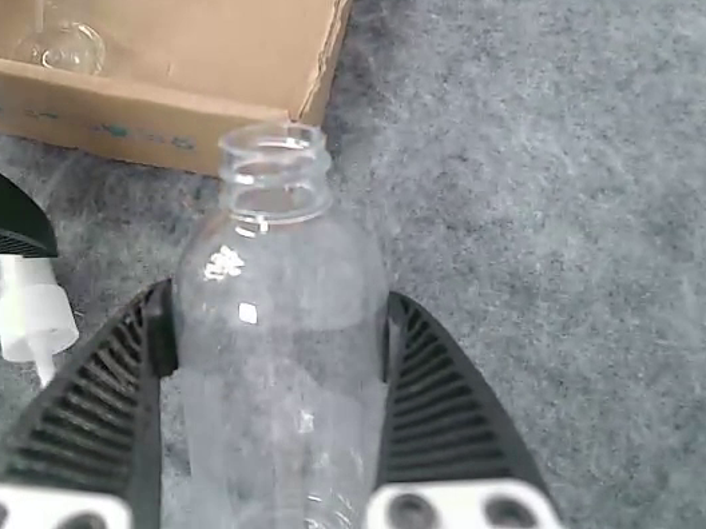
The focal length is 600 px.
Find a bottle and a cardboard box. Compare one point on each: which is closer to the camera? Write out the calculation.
Bottle: pixel (280, 282), depth ≈ 11.8 cm
Cardboard box: pixel (230, 32), depth ≈ 25.2 cm
Compare the depths: 11.8 < 25.2
Closer: bottle
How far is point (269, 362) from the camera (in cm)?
11.8
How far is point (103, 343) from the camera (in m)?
0.11
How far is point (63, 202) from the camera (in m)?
0.23
